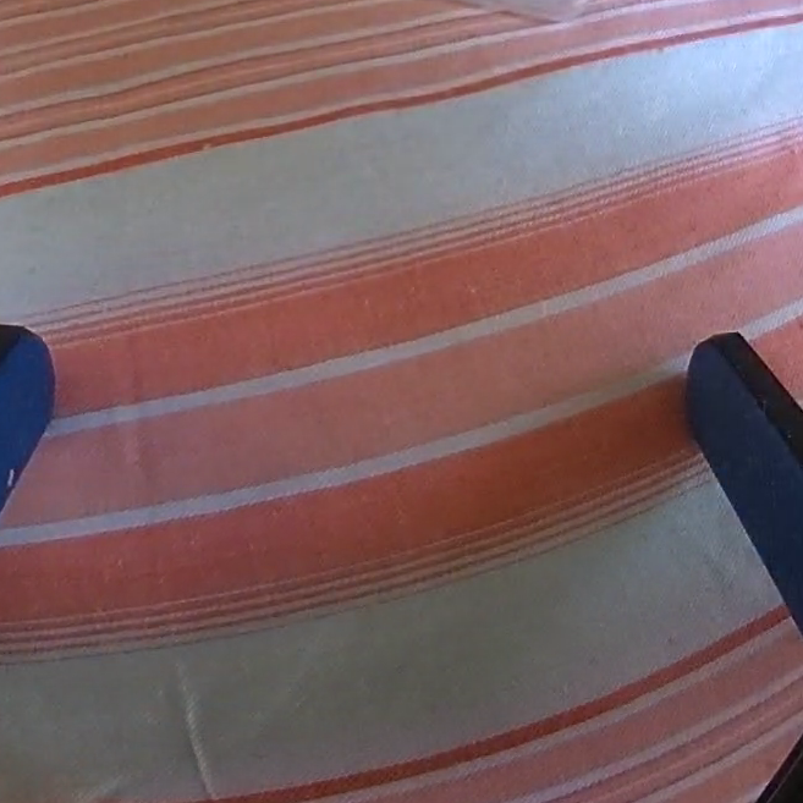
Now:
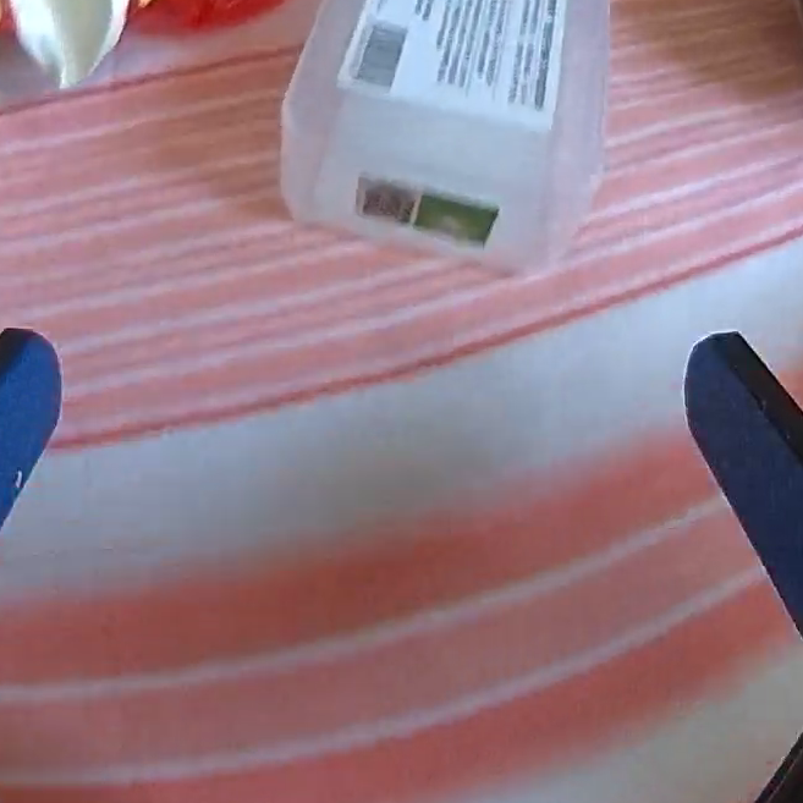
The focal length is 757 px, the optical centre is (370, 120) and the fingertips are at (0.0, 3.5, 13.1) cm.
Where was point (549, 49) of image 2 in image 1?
out of view
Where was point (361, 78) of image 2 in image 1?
out of view
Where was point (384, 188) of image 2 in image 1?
out of view
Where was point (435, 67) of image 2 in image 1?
out of view
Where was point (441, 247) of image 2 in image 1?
out of view
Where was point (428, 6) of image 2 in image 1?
out of view
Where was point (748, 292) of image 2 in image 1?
[762, 58]
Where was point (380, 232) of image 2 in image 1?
out of view
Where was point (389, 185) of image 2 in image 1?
out of view
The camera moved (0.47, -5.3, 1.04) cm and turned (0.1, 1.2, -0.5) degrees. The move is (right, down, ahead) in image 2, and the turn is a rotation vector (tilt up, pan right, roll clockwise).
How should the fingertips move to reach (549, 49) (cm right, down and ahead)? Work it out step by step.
In image 1: out of view, so can't triangulate
Depth by eye: about 14.2 cm
Right of the camera = (x - centre x) * depth / focal length = (549 - 370) * 14.2 / 757 = 3.4 cm
Down from the camera = (y - centre y) * depth / focal length = (49 - 120) * 14.2 / 757 = -1.3 cm
From the fingertips = (right, down, depth) - fingertips = (3.4, -1.3, 14.2) - (0.0, 3.5, 13.1) = (3.4, -4.8, 1.1) cm
Between the fingers? no
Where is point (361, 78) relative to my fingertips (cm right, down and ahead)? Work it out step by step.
In image 1: out of view, so can't triangulate
Depth by eye: about 13.7 cm
Right of the camera = (x - centre x) * depth / focal length = (361 - 370) * 13.7 / 757 = -0.2 cm
Down from the camera = (y - centre y) * depth / focal length = (78 - 120) * 13.7 / 757 = -0.8 cm
From the fingertips = (right, down, depth) - fingertips = (-0.2, -0.8, 13.7) - (0.0, 3.5, 13.1) = (-0.2, -4.3, 0.6) cm
Between the fingers? no
